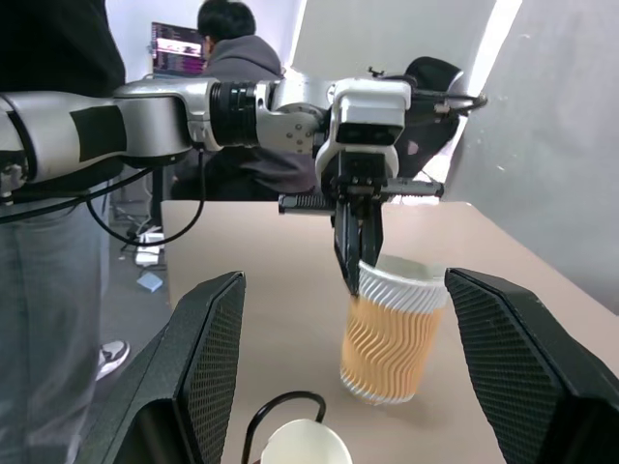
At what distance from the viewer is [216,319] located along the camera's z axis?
77 mm

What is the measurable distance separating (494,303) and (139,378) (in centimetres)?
7.0

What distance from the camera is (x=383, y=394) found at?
313 mm

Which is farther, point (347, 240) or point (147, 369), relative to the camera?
point (347, 240)

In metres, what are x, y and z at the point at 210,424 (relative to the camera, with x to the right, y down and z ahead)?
(-0.018, 0.036, 0.072)

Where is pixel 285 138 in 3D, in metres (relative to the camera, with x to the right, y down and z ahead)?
(-0.018, -0.084, 0.339)

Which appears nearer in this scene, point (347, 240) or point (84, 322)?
point (347, 240)

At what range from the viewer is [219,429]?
0.076 metres

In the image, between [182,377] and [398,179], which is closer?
[182,377]

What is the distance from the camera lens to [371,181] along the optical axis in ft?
0.900

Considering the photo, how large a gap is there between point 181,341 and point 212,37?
1.288 m

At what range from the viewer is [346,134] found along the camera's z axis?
0.254 metres

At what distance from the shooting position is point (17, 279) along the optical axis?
0.548 meters

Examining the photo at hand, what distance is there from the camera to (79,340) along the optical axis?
69.2 centimetres

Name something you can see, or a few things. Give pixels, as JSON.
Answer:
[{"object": "person", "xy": [237, 59]}]

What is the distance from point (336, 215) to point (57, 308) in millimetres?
558

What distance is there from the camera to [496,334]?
7.9 cm

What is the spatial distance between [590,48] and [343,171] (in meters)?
0.924
